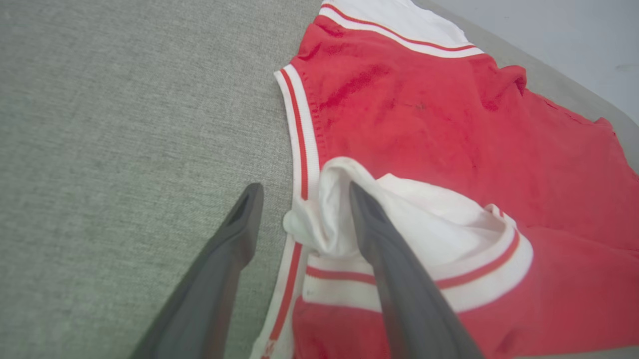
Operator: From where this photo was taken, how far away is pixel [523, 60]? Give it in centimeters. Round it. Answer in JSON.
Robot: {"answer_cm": 31}
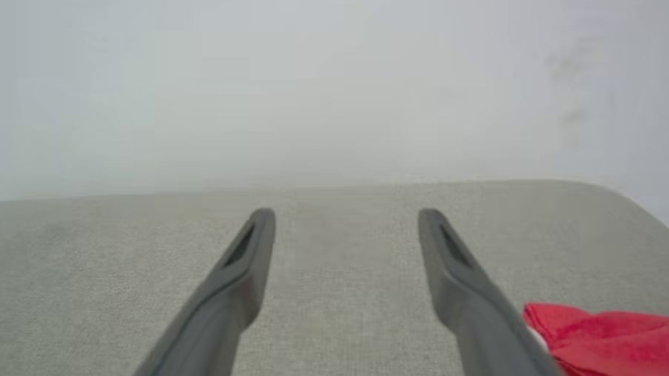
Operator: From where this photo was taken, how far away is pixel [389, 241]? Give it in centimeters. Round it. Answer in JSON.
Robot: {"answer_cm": 36}
